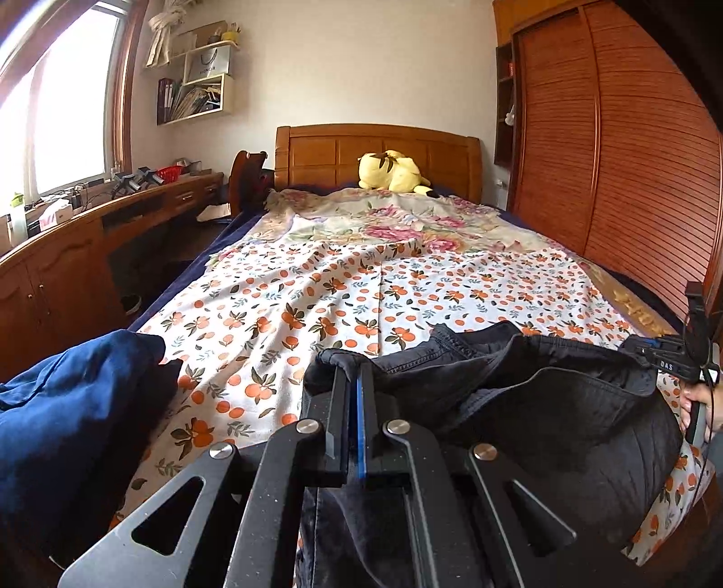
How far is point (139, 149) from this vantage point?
117.3cm

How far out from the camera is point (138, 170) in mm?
1095

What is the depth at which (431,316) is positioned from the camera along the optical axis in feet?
1.72

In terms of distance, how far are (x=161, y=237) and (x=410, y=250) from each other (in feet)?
4.08

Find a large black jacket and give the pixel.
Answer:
(542, 398)

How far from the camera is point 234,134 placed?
1.59 metres

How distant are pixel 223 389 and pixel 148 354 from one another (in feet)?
0.38

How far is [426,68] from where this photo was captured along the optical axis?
1396 mm

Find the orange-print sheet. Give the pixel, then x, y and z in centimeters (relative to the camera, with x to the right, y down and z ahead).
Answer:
[316, 299], at (-7.5, -0.8, 54.7)

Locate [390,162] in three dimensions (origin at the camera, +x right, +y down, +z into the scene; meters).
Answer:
(0.210, -0.825, 1.479)

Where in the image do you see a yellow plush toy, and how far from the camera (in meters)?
[391, 172], 1.500 meters

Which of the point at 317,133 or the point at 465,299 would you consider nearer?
the point at 465,299

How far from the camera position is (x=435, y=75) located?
142.1 centimetres

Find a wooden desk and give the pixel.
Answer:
(91, 244)

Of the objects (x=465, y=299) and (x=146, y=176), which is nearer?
(x=465, y=299)

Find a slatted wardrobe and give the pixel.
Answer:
[633, 181]

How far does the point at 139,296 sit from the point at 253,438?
3.752 ft

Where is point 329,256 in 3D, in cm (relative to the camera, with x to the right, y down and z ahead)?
(-7.2, -13.1, 77.3)

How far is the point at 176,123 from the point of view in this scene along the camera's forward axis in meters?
1.41

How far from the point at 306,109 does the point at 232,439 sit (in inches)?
77.41

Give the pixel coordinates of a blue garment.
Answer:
(68, 407)

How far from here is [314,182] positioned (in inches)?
66.17

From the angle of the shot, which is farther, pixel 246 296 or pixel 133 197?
pixel 133 197
